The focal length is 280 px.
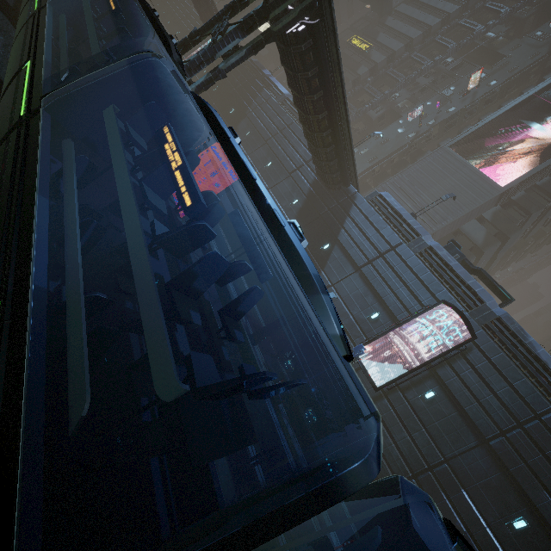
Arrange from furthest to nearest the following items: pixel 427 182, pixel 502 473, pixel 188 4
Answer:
pixel 188 4 → pixel 427 182 → pixel 502 473

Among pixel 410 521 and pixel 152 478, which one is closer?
pixel 152 478

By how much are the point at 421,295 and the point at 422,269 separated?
1848 millimetres

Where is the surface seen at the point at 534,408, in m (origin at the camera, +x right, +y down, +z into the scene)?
(13.29, 6.83, 14.16)

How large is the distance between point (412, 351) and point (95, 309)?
1780 centimetres

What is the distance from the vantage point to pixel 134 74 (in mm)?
5883

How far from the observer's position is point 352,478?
1887 millimetres

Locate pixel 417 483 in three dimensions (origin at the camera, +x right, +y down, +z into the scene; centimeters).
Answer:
(765, 1117, 1480)

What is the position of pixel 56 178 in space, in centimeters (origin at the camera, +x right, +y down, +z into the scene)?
(-438, -194, 551)

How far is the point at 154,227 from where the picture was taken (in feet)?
12.5

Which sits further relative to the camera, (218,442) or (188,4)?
(188,4)

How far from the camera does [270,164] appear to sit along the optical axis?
27.9 m

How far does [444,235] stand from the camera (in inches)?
1291

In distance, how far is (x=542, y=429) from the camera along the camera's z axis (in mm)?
13758

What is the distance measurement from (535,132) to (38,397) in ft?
204

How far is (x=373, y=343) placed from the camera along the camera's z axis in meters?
18.2

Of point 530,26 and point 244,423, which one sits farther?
point 530,26

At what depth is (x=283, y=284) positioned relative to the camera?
22.0 metres

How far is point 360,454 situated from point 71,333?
10.7 ft

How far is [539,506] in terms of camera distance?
1283cm

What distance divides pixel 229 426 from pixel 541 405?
18.3 meters

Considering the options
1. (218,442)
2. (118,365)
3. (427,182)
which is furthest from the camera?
(427,182)

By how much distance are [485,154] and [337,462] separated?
63190 millimetres
